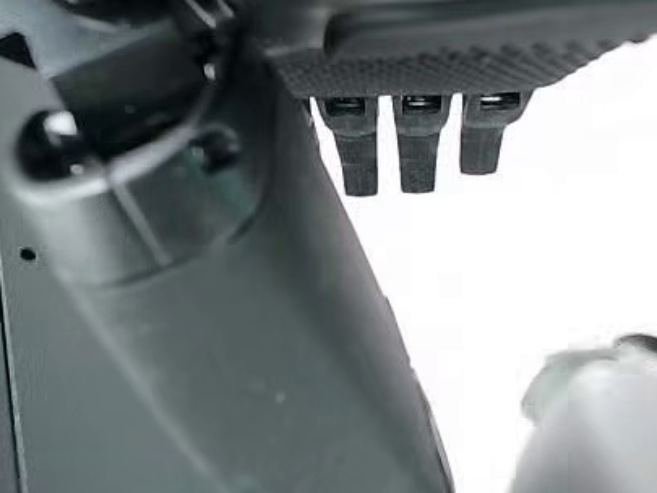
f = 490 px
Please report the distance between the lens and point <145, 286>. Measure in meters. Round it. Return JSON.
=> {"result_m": 0.06}
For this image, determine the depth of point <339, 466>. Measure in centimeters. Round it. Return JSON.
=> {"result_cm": 8}
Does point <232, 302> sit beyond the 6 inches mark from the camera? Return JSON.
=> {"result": false}
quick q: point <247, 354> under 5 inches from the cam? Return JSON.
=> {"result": true}
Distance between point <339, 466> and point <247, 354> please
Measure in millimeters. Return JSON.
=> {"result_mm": 28}
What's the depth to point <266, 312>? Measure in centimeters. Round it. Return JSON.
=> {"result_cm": 6}
